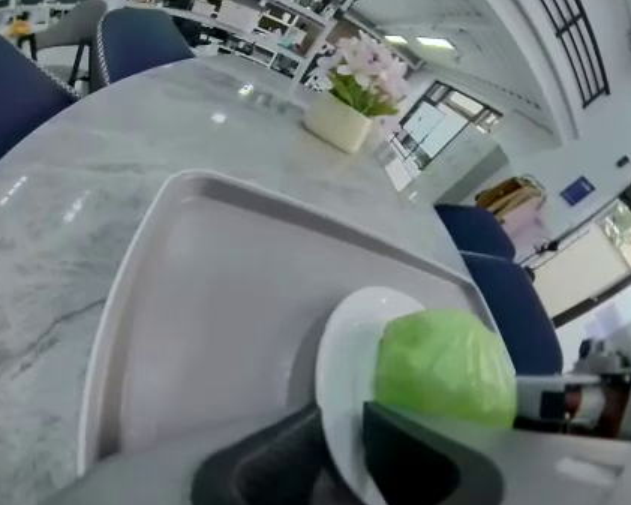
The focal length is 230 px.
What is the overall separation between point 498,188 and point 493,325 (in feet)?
11.27

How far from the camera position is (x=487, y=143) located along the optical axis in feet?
10.09

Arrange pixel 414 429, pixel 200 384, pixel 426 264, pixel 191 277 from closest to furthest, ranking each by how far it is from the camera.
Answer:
1. pixel 414 429
2. pixel 200 384
3. pixel 191 277
4. pixel 426 264

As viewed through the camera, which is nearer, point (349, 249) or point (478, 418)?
point (478, 418)

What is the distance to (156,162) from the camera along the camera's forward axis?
0.569ft

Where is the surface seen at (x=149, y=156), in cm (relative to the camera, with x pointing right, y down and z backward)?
(-14.4, -8.8, -17.4)

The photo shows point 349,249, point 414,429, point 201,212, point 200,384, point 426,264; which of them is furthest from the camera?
point 426,264

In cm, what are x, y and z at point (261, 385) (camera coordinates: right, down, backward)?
(-2.8, 6.6, -10.0)

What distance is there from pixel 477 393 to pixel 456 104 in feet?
20.10

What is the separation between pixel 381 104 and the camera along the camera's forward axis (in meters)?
0.38

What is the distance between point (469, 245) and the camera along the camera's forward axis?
774 mm

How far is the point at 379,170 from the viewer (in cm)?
48.3

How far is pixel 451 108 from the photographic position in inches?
167.21

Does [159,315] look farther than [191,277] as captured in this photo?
No

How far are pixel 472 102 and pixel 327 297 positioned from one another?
5927 mm

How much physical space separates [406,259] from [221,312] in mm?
198

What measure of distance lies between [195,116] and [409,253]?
0.999ft

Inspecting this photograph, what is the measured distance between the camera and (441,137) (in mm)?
4155

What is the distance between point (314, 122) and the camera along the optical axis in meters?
0.39

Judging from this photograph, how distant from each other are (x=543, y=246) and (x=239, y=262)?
3.55 meters

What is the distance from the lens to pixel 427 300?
0.22 metres

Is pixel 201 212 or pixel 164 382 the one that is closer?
pixel 164 382

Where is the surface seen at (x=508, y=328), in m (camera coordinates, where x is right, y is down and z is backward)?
(0.374, 0.135, -0.331)
